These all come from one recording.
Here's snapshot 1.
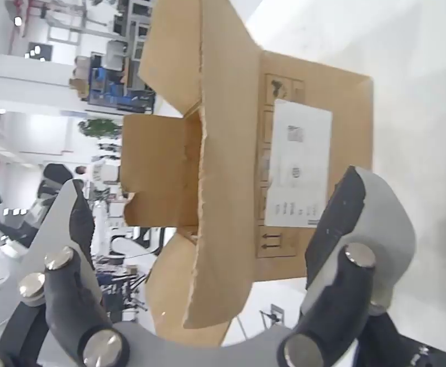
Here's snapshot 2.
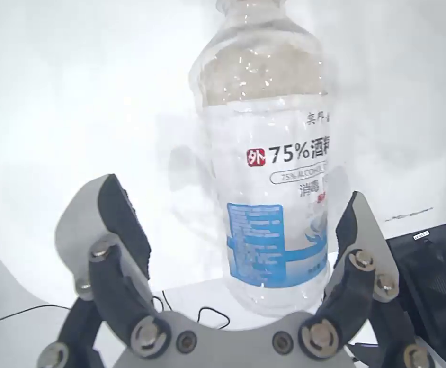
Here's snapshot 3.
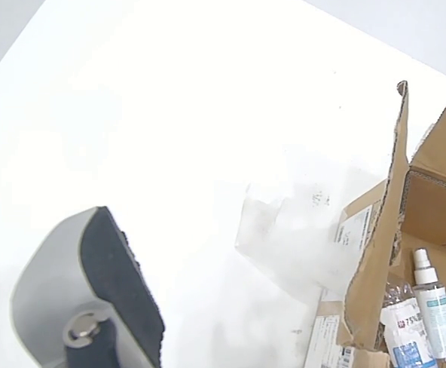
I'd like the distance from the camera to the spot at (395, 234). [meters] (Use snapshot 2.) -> 0.169 m.
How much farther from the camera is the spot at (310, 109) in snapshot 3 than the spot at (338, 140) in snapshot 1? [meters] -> 0.184 m.
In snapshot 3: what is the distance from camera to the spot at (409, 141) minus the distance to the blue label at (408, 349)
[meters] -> 0.150 m.
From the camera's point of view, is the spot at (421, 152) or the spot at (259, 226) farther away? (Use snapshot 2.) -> The spot at (421, 152).
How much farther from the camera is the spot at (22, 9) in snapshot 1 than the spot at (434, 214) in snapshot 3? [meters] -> 6.234 m.
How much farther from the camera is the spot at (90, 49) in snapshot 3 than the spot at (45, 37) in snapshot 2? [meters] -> 0.350 m.
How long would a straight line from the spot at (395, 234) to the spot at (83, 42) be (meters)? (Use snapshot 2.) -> 0.258 m.
